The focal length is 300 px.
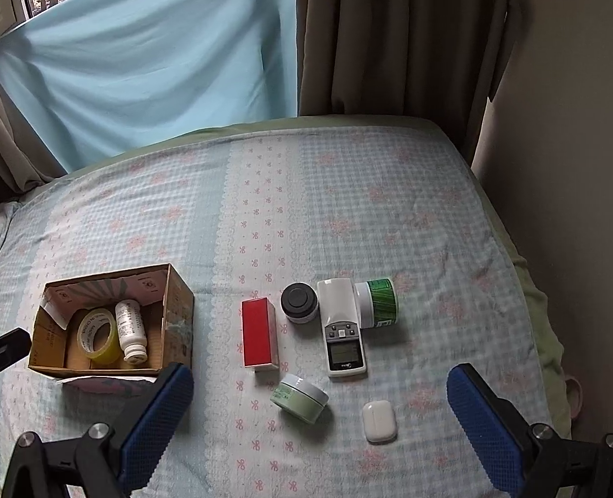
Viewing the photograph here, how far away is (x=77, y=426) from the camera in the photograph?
35.8cm

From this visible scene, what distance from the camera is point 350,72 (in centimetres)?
73.9

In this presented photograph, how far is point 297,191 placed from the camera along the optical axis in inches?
24.96

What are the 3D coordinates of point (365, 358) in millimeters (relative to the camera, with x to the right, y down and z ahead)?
(87, 163, 424)

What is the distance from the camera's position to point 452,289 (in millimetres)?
469

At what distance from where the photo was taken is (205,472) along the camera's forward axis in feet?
1.073

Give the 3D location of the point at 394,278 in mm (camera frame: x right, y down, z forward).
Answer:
(150, 48, 498)

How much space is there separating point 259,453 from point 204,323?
23.3 cm

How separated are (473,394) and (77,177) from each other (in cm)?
113.2

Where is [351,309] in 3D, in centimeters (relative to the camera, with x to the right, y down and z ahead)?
(7.0, 9.4, 45.8)

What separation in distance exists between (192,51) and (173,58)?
7.3 cm

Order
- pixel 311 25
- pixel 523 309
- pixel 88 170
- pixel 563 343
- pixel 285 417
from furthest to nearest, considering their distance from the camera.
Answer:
pixel 88 170
pixel 311 25
pixel 563 343
pixel 523 309
pixel 285 417

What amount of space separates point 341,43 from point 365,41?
64 millimetres

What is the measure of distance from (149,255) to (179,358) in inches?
10.51

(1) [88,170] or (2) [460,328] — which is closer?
(2) [460,328]

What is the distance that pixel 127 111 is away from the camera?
0.924m

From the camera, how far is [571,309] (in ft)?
1.596

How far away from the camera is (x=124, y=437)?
0.200ft

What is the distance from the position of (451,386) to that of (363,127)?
753mm

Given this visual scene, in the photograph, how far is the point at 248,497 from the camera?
1.000 ft

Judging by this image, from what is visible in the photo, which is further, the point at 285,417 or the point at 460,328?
the point at 460,328

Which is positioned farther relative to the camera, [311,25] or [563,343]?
[311,25]

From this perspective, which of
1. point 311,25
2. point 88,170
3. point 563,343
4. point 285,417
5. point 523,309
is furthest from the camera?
point 88,170
